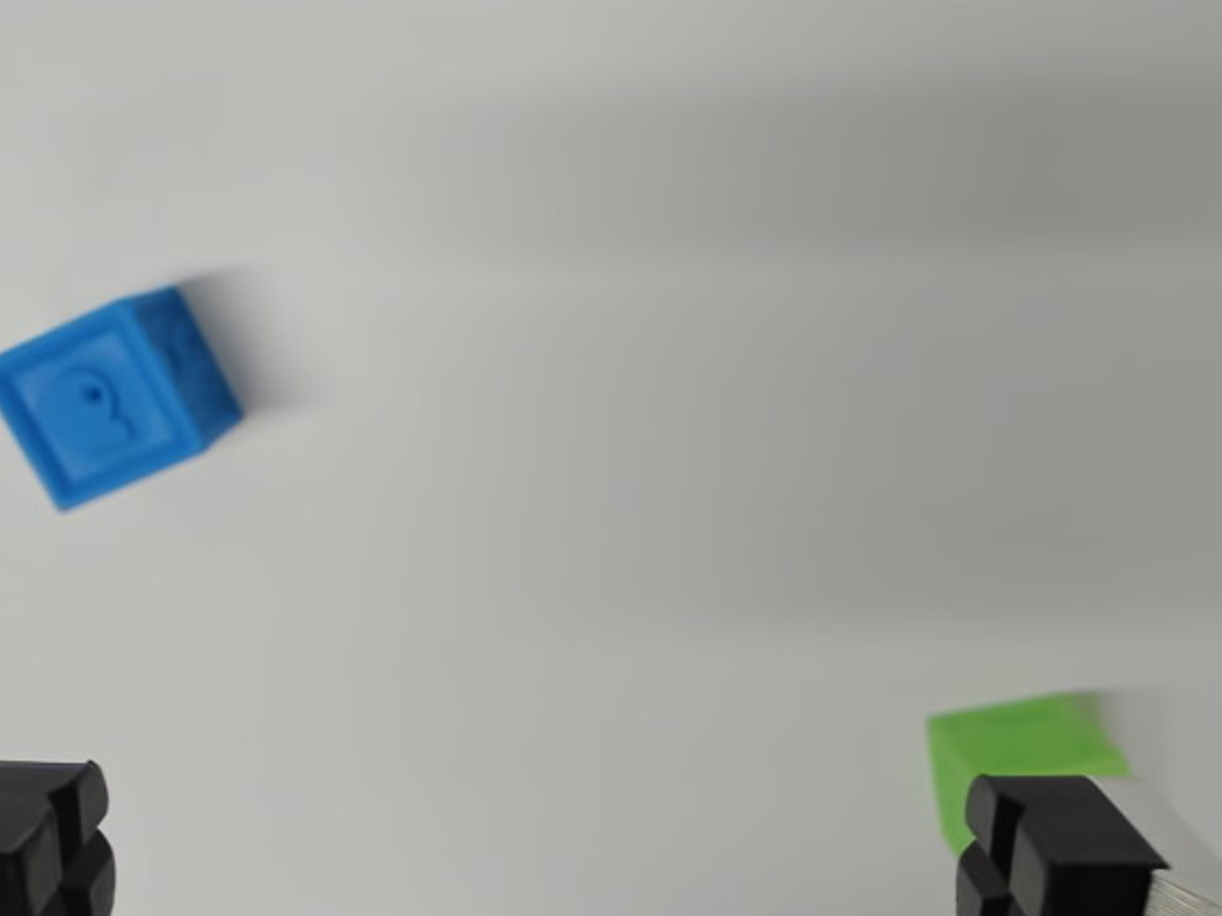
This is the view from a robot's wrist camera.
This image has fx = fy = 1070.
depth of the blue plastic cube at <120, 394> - 13.8 inches.
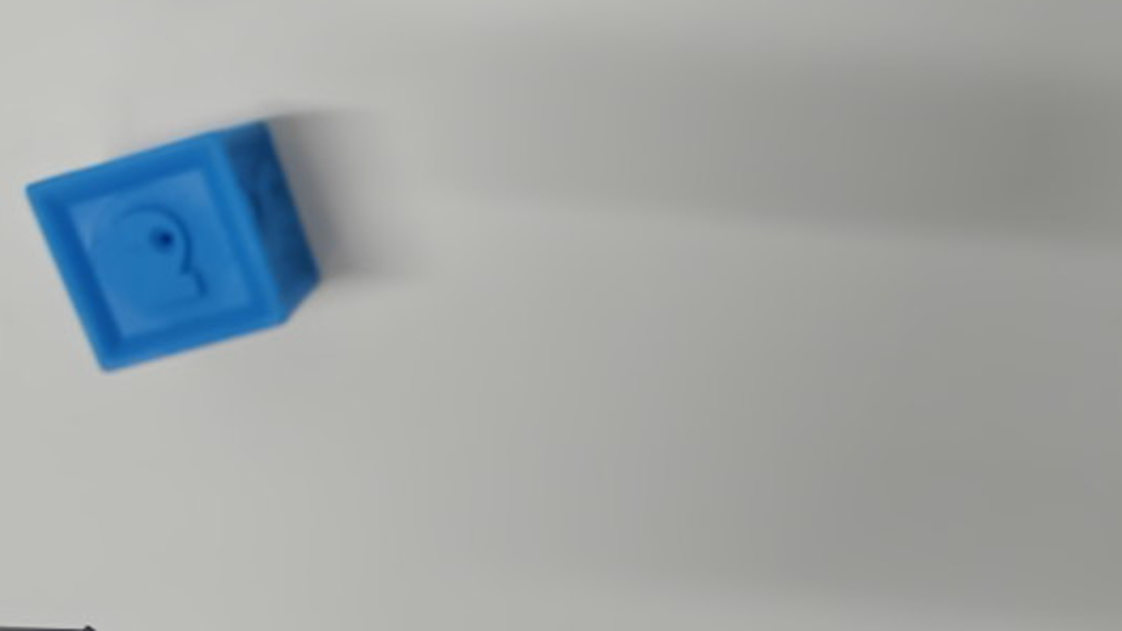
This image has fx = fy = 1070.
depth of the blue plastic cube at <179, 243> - 11.5 inches.
